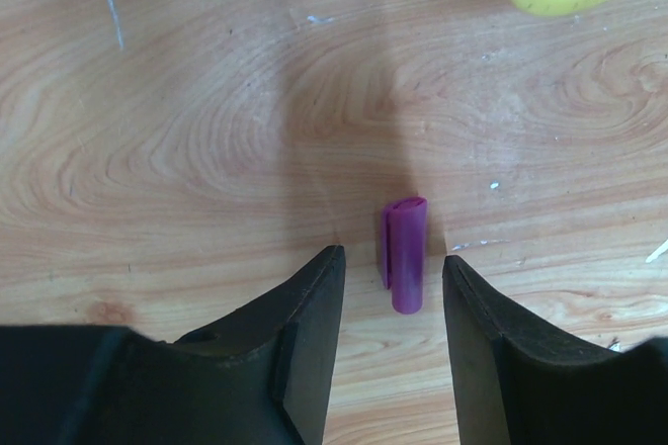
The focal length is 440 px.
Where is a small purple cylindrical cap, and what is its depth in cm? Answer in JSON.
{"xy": [403, 216], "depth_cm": 14.0}
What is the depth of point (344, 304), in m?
0.160
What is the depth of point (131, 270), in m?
0.148
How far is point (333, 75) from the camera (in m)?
0.128
